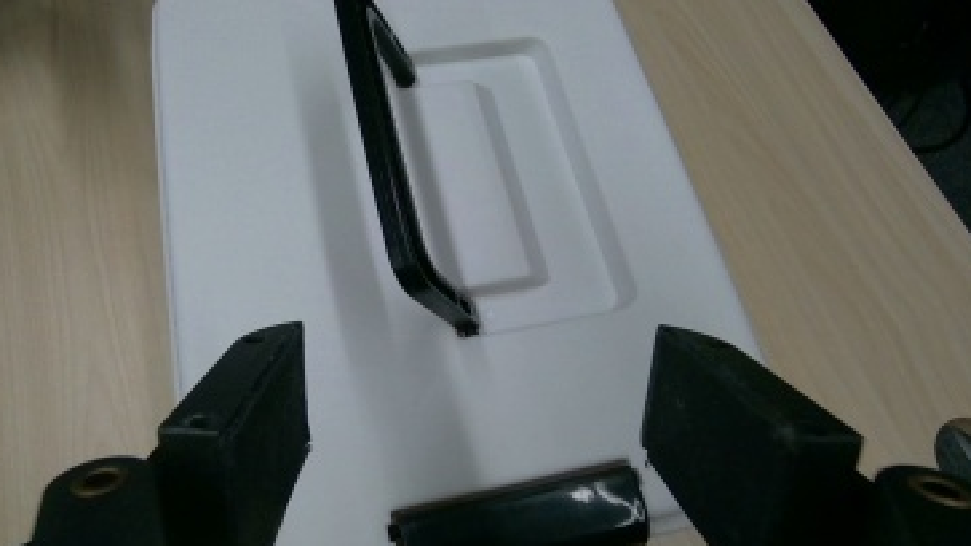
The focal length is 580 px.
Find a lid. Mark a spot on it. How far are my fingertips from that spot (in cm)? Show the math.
Where the fingertips would meet: at (465, 352), depth ≈ 11.2 cm
Lid: at (258, 199), depth ≈ 18.8 cm
Ahead = object depth − fingertip depth = 18.8 − 11.2 = 7.6 cm
Right of the fingertips ≈ -6.1 cm
Down from the fingertips ≈ -4.5 cm
Straight-line distance = √(ahead² + right² + down²) = √(7.6² + (-6.1)² + (-4.5)²) = 10.7 cm
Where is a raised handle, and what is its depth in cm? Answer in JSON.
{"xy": [397, 172], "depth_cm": 14.8}
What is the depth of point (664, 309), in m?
0.182
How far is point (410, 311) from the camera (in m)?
0.178
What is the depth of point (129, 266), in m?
0.337
